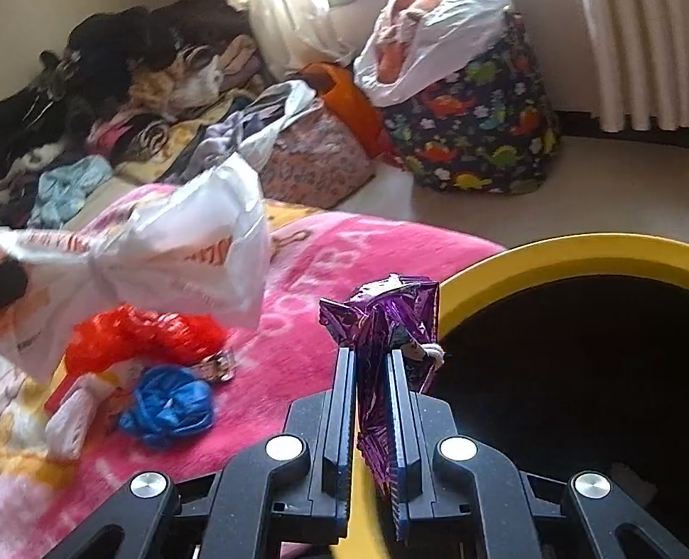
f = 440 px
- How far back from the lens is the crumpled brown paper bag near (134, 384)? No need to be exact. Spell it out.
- Crumpled brown paper bag not visible
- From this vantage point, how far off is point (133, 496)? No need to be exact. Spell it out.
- Six centimetres
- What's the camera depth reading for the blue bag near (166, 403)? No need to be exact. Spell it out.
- Thirty centimetres
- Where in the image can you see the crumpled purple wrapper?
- (383, 322)
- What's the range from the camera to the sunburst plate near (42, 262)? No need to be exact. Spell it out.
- Sunburst plate not visible
